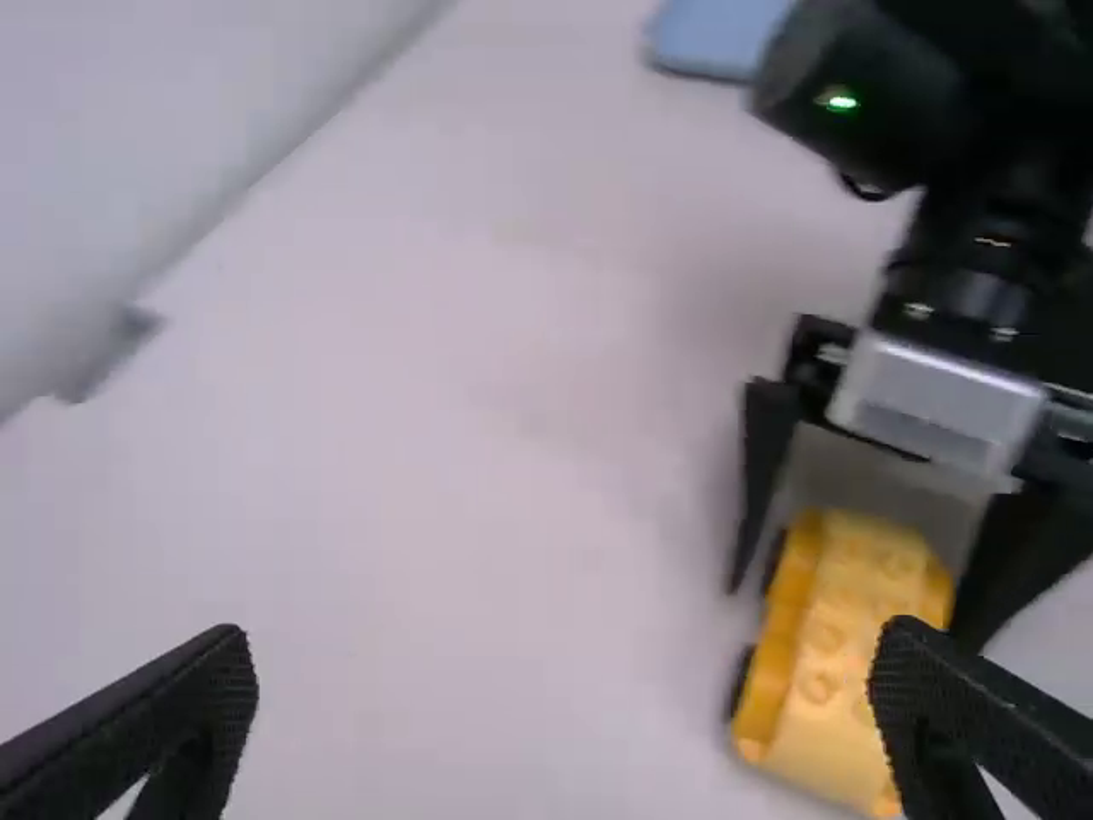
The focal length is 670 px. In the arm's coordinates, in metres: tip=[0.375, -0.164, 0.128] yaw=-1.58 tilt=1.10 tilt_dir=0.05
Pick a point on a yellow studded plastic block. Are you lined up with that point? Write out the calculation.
Yellow studded plastic block: pixel (851, 571)
Spot straight below the gripper: (627, 803)
Gap right in the image: about 0.080 m
Gap up in the image: about 0.062 m
Image right, in the arm's axes = (cos(yaw), sin(yaw)) = (cos(-1.58), sin(-1.58)) = (-0.009, -1.000)
Image up, in the arm's axes = (-sin(yaw), cos(yaw)) = (1.000, -0.009)
Move = gap right * image right + gap up * image up = 0.080 * (-0.009, -1.000) + 0.062 * (1.000, -0.009) = (0.061, -0.081) m
Target = tip + move = (0.375, -0.164) + (0.061, -0.081) = (0.436, -0.245) m
Distance to move = sqrt(0.061^2 + (-0.081)^2) = 0.101 m
Lined up (within 0.02 m)? 0.101 >= 0.02, so no
